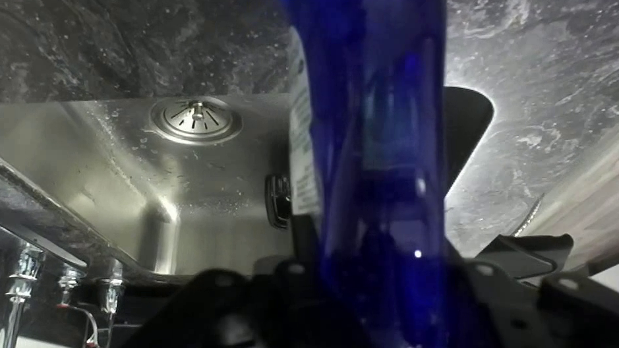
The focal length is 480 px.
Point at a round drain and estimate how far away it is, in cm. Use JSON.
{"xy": [197, 119], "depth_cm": 61.4}
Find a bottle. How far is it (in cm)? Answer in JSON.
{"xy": [382, 185], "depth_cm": 12.7}
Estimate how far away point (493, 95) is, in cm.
30.0
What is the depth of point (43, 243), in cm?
56.3
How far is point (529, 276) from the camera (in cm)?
187.4
